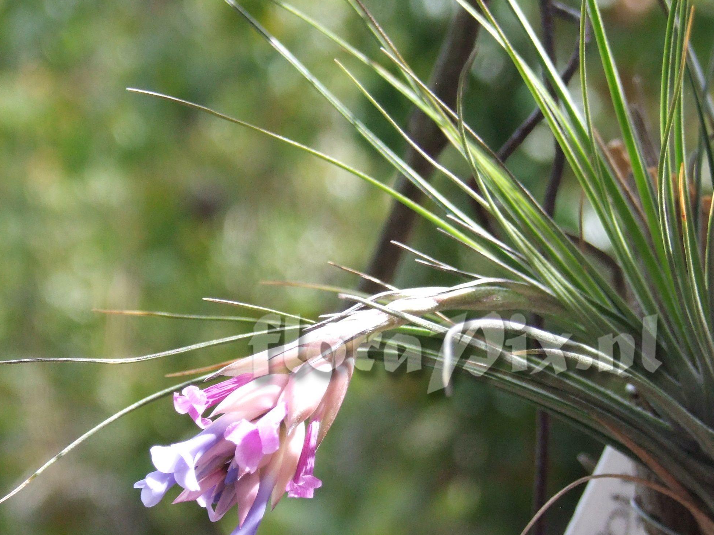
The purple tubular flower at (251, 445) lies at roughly 256mm from the camera.
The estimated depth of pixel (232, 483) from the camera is 266mm.
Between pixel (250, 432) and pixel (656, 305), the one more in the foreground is pixel (250, 432).
